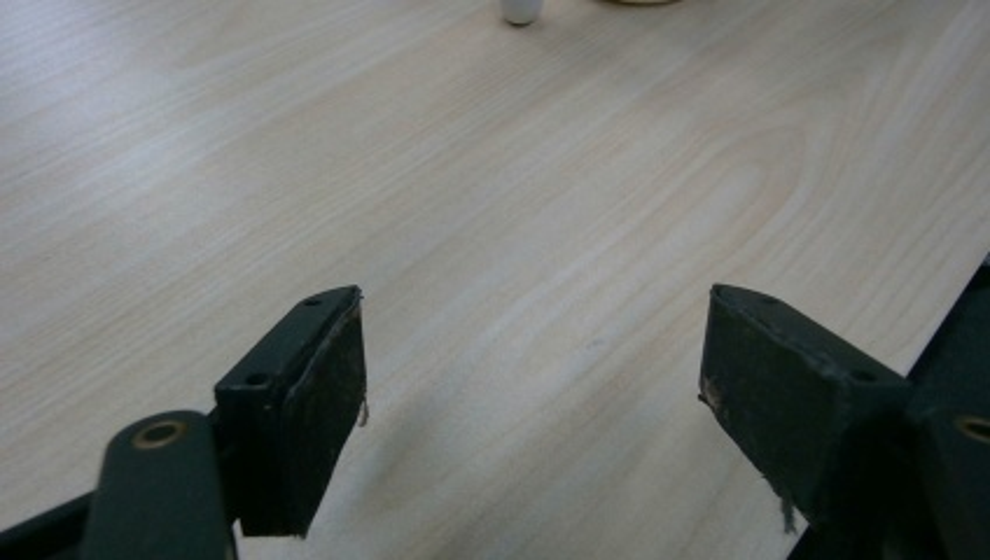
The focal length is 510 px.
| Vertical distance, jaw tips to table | 0.018 m |
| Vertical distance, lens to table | 0.115 m |
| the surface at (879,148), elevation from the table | 0.000 m |
